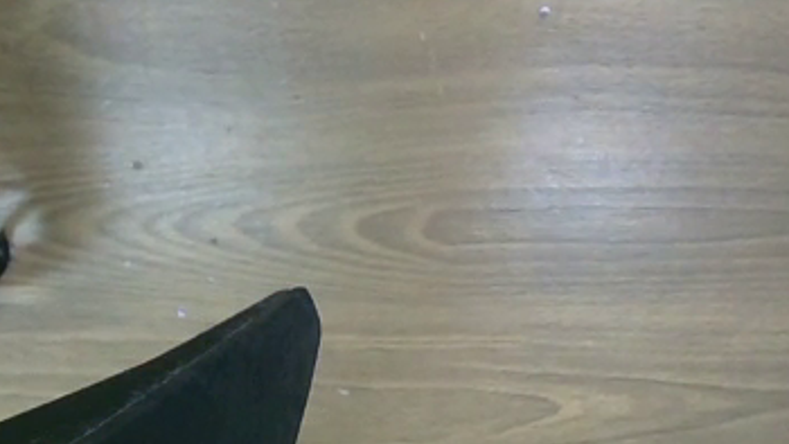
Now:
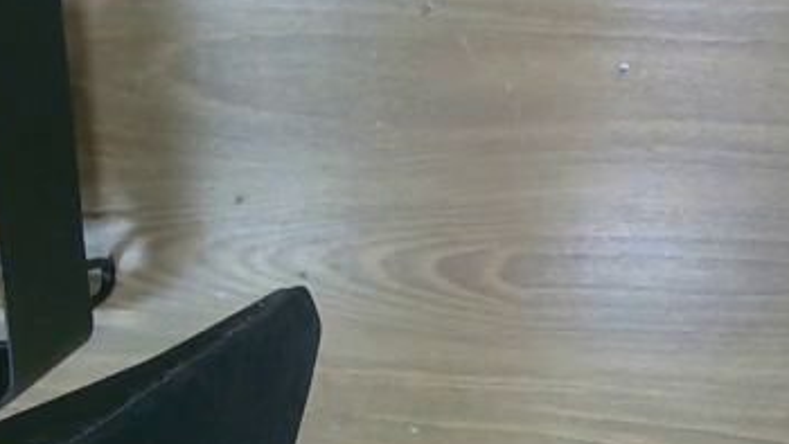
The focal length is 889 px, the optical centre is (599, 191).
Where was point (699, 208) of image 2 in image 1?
[629, 156]
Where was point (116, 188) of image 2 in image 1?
out of view
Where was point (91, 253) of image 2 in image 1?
out of view
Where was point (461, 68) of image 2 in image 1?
[369, 17]
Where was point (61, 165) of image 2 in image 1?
out of view
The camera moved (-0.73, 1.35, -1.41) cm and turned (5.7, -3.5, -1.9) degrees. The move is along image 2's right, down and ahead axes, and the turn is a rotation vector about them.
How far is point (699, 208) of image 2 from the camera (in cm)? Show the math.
Same point in image 1: (629, 156)
Lens distortion: small
With the camera's turn undone = (629, 156) rotated by (-5.7, 3.5, 1.9) degrees = (683, 246)
Disparity in y = 246 - 208 = 38 px
Pixels from centre = 246 - 191 = 55 px
Depth = (focal length * move down - pixels from centre * move ahead) / disparity = (889 * 1.35 - 55 * (-1.41)) / 38 = (1200.15 - (-77.55)) / 38 = 1277.7 / 38 = 33.6 cm
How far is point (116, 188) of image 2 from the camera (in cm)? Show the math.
Same point in image 1: out of view, so can't triangulate
Estimated depth ~ 31.7 cm
